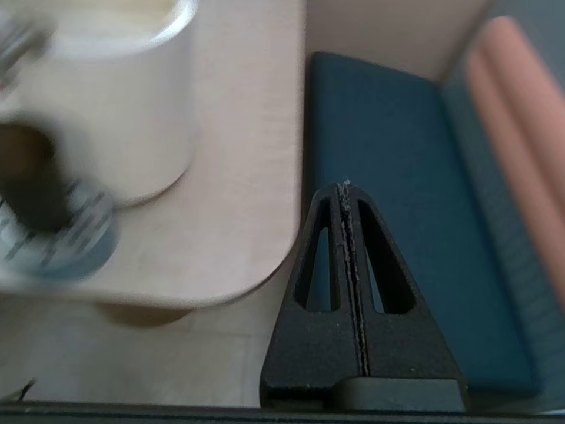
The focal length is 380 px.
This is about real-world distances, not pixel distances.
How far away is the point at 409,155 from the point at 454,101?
338 mm

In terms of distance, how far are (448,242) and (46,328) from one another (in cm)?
113.4

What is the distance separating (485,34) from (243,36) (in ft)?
2.623

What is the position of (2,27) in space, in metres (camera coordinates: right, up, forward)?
(-0.228, 0.150, 0.325)

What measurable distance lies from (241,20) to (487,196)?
816 millimetres

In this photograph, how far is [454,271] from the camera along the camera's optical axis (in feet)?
3.067

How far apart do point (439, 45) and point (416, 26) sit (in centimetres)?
12.9

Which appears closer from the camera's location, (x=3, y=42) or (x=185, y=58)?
(x=3, y=42)

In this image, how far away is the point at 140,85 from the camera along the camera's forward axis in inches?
15.64

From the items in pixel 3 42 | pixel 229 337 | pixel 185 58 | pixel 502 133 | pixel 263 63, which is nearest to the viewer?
pixel 3 42

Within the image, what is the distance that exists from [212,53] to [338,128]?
516mm

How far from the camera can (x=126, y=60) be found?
36.7cm

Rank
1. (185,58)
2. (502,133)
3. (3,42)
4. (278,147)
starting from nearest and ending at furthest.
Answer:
(3,42), (185,58), (278,147), (502,133)

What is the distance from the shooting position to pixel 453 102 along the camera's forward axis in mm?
1316

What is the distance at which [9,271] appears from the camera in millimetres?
450

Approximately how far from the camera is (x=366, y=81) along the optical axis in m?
1.370

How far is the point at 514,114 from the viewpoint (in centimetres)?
97.7

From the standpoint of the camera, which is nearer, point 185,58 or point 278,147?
point 185,58

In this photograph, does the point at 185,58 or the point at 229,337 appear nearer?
the point at 185,58

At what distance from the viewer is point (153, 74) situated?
40.2 cm

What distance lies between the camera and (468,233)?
3.324 feet

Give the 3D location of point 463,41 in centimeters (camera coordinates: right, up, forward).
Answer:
(69.6, 65.5, 141.6)

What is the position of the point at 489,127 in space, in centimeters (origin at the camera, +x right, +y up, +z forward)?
(59.5, 24.2, 105.1)
